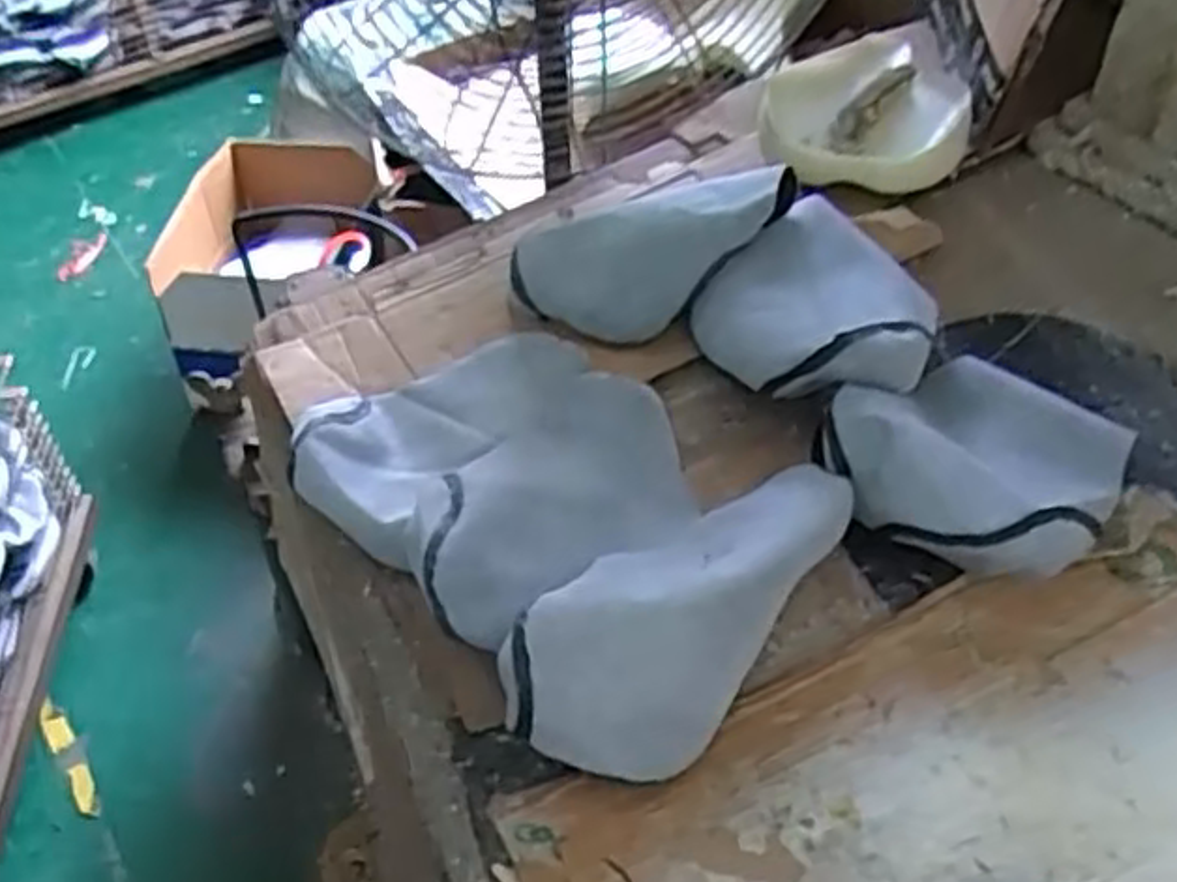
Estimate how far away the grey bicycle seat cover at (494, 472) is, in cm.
91.3
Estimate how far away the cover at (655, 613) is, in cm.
78.2
